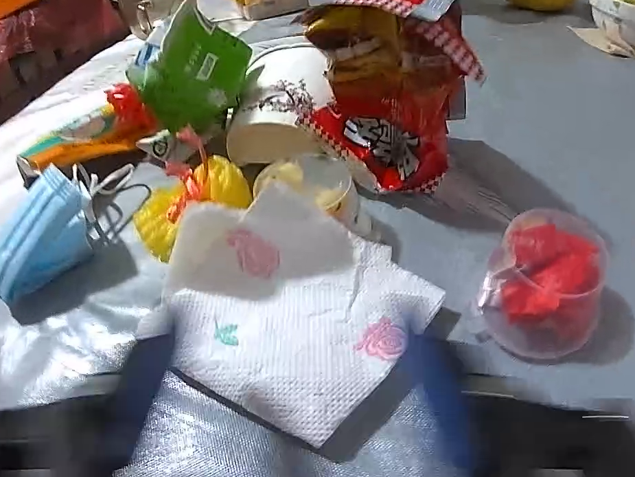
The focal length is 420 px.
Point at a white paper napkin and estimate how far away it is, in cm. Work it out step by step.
Location: (293, 313)
Opposite edges: (190, 255), (389, 370)
Size in pixels = √((389 - 190)² + (370 - 255)²) = 230 px
Real size ≈ 8.3 cm
Distance from the camera = focal length × real size / size in pixels = 420 × 8.3 / 230 = 15.2 cm
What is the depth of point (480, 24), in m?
0.405
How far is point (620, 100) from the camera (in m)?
0.254
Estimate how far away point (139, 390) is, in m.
0.079
